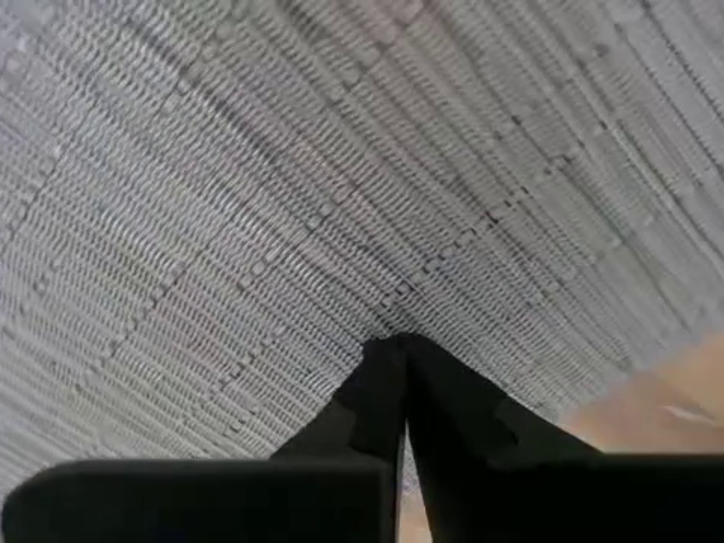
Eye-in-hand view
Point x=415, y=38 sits 8 centimetres from the camera.
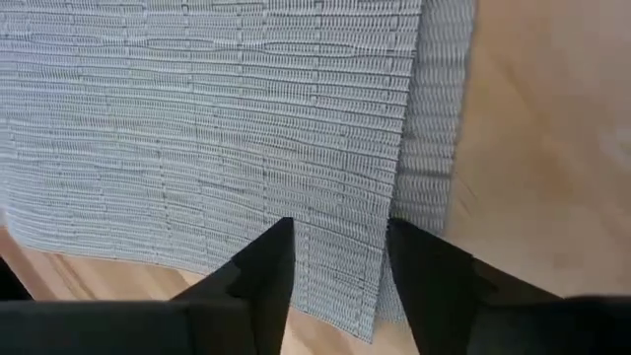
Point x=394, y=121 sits 9 centimetres from the camera.
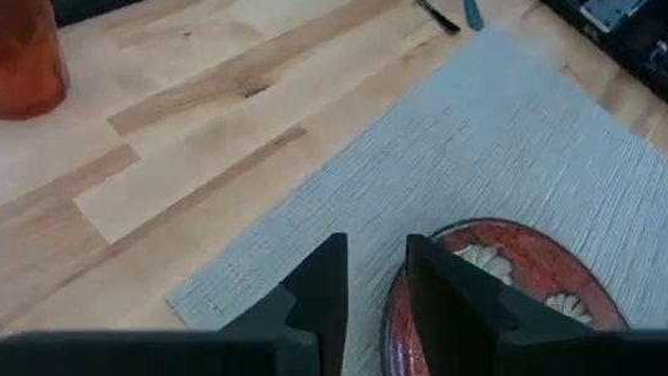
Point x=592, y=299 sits 33 centimetres from the camera.
